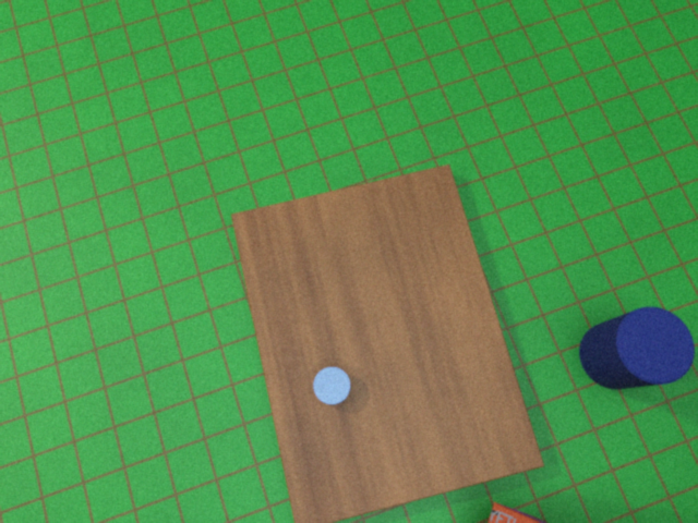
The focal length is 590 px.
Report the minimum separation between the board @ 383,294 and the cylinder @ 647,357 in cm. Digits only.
3.7
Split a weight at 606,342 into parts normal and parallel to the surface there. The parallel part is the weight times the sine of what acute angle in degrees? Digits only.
90
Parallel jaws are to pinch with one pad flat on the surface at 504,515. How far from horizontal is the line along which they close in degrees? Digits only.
50
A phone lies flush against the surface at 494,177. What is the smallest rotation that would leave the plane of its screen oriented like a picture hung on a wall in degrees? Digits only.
90
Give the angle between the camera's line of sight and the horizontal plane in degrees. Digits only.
75
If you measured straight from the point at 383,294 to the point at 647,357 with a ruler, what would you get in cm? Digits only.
12.2
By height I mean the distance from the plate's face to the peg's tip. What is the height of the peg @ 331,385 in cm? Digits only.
1.0
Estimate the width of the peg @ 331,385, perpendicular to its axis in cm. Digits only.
1.7
